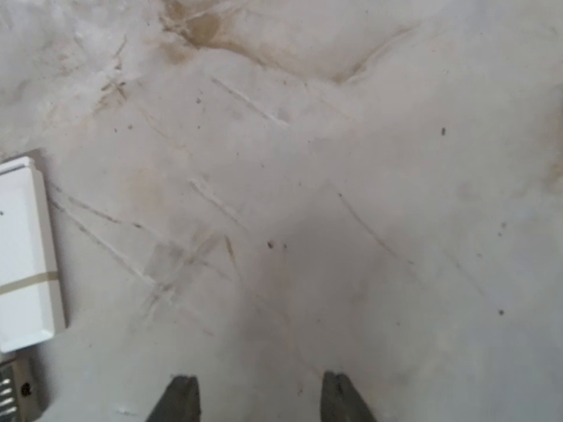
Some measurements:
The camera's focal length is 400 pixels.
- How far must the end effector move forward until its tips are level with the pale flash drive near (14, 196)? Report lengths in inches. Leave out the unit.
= 1.9
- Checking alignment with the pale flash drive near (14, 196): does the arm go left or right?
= left
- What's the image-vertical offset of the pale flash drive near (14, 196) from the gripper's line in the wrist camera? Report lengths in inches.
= 1.0 up
